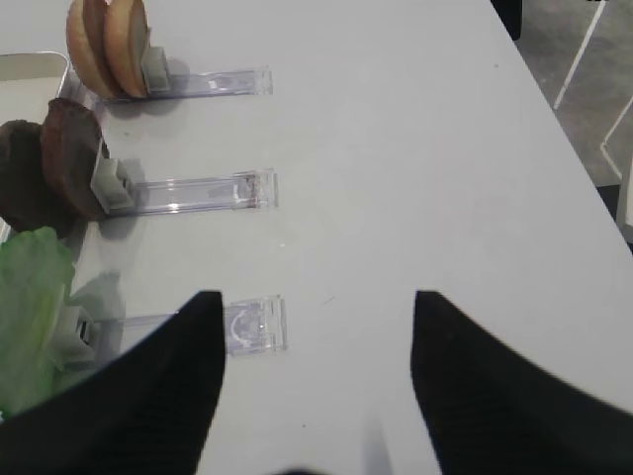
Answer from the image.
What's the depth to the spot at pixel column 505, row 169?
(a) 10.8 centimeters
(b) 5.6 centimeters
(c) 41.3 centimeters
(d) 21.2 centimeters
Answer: c
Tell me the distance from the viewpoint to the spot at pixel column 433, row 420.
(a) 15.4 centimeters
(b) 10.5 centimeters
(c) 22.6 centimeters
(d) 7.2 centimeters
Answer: b
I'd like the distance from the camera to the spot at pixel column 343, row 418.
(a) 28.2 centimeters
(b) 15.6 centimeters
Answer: a
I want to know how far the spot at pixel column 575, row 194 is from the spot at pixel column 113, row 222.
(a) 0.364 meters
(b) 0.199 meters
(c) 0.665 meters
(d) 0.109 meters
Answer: a
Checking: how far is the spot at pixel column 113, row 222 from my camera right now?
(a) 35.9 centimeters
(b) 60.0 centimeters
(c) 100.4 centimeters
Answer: a
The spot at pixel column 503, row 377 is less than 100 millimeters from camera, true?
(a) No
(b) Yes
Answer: b
